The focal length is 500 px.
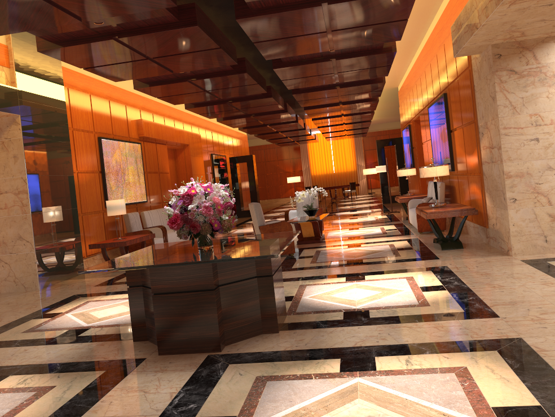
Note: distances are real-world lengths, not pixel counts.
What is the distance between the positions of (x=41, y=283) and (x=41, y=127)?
254 centimetres

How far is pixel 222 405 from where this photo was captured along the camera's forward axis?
9.80 feet

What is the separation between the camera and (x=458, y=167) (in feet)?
29.3

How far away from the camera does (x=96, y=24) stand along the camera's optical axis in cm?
588

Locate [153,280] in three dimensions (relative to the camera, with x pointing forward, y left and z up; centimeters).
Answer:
(400, 98, -57)

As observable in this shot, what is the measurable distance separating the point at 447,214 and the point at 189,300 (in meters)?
4.60

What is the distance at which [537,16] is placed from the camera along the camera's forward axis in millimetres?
5273

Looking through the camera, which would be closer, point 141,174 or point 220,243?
point 220,243

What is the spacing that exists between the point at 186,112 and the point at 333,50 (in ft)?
28.3

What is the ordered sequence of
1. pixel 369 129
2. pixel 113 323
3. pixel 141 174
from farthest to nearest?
pixel 369 129
pixel 141 174
pixel 113 323

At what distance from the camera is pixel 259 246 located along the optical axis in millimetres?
4262

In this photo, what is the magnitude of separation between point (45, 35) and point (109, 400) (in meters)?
4.73

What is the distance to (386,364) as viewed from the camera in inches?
132

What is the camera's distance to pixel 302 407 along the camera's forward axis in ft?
9.37

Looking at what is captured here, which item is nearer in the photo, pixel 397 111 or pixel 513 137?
pixel 513 137

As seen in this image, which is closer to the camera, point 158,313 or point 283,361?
point 283,361

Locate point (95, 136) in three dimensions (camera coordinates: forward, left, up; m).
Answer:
(10.06, 3.69, 1.46)

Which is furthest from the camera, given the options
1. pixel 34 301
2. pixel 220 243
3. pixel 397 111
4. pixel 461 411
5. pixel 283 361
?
pixel 397 111

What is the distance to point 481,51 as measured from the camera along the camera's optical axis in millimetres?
6703

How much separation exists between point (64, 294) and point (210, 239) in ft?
12.2

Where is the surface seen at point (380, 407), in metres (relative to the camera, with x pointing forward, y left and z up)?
(2.77, -0.56, -1.08)

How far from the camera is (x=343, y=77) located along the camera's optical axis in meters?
10.2

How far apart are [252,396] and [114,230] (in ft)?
26.8
